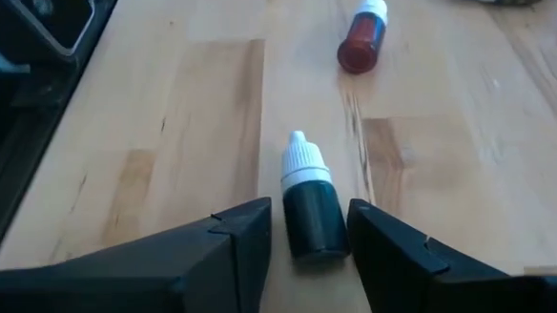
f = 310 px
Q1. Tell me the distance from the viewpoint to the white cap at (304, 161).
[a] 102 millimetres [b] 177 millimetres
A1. a

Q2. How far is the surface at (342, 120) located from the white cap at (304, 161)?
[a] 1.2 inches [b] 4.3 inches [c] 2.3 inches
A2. a

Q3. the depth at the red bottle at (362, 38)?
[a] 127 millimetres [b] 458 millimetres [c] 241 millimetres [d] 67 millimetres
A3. a

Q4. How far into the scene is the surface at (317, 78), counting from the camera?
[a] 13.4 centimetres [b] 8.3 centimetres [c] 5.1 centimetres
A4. a

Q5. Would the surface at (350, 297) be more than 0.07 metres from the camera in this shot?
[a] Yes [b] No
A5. a

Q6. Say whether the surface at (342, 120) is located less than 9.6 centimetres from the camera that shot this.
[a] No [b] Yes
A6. a

